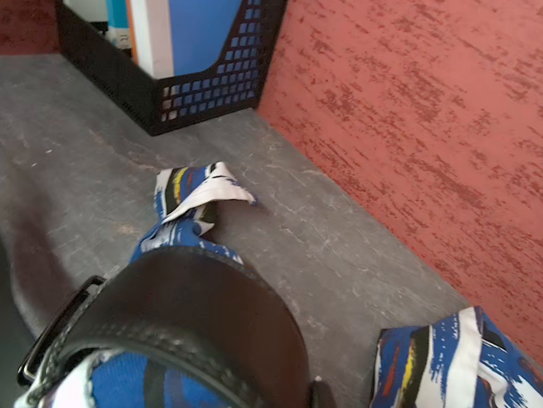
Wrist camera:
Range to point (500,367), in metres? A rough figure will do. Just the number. 0.42
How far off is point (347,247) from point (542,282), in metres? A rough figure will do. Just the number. 0.27
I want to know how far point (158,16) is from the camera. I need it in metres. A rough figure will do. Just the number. 0.49
